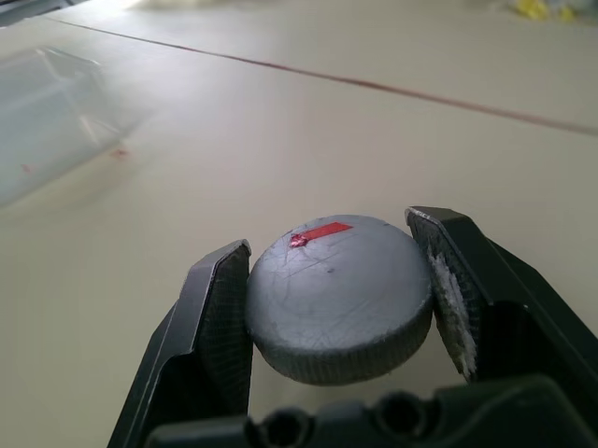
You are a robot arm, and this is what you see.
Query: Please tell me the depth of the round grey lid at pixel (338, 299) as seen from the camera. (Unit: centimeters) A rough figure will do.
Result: About 8 centimeters.
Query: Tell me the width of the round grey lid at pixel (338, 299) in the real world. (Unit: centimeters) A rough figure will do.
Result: About 4 centimeters.
